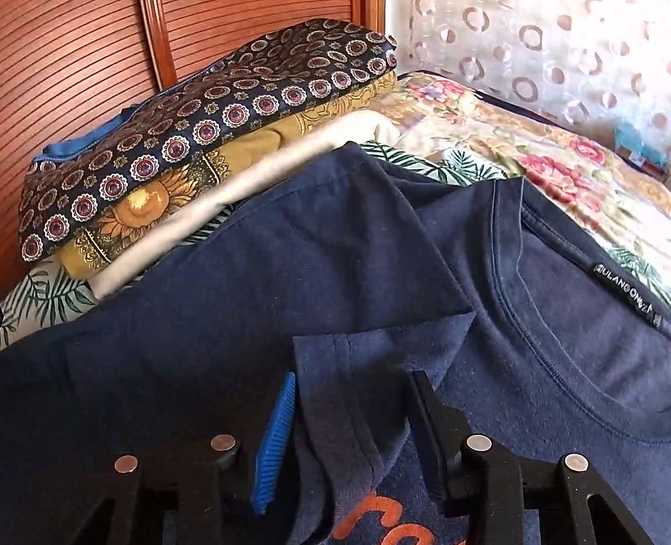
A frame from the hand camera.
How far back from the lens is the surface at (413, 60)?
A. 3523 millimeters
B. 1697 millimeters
B

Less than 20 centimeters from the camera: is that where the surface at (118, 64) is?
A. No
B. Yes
A

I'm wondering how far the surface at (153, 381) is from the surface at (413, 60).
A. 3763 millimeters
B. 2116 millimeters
B

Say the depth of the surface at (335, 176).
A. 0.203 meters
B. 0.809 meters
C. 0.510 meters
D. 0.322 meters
A

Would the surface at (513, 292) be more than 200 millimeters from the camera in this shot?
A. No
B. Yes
A

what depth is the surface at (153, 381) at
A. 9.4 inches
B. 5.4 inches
B

